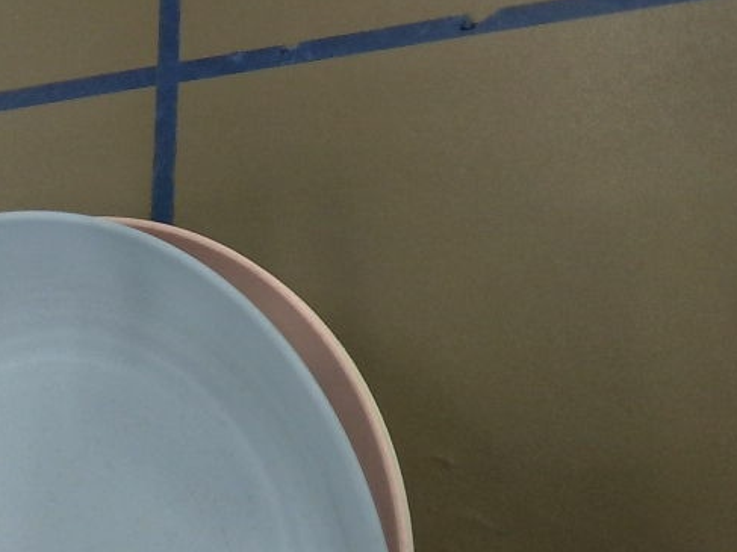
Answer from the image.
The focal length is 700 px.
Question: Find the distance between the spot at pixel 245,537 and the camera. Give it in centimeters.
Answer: 19.0 cm.

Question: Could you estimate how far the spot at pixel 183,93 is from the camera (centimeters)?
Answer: 29.4 cm.

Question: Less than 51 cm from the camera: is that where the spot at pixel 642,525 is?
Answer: Yes.

